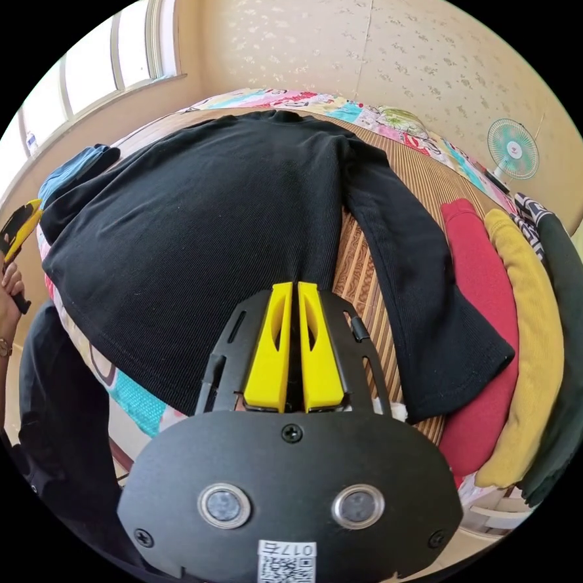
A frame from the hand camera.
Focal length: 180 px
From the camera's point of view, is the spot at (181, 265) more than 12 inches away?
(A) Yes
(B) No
B
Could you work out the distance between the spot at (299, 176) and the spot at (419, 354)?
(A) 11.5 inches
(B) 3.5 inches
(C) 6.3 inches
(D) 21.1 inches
A
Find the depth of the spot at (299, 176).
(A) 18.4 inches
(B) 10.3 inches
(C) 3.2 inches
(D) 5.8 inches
B
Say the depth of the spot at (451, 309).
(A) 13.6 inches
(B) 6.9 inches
B
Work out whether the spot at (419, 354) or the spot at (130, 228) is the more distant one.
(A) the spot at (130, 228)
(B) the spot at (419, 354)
A
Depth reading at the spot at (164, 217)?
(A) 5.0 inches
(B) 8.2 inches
B
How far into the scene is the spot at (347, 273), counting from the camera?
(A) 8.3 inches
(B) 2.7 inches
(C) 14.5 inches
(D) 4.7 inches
A
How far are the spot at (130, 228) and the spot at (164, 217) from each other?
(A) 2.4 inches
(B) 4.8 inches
A
